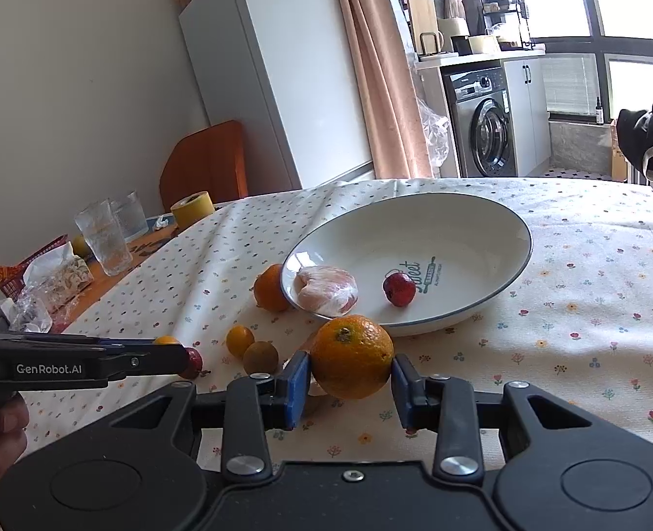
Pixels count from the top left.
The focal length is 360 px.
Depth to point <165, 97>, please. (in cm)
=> Looks like 127 cm.
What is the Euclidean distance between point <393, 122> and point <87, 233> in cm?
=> Straight line: 105 cm.
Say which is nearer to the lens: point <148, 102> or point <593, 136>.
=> Point <148, 102> is nearer.
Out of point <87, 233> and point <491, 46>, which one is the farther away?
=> The farther one is point <491, 46>.
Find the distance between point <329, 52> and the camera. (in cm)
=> 108 cm, roughly.
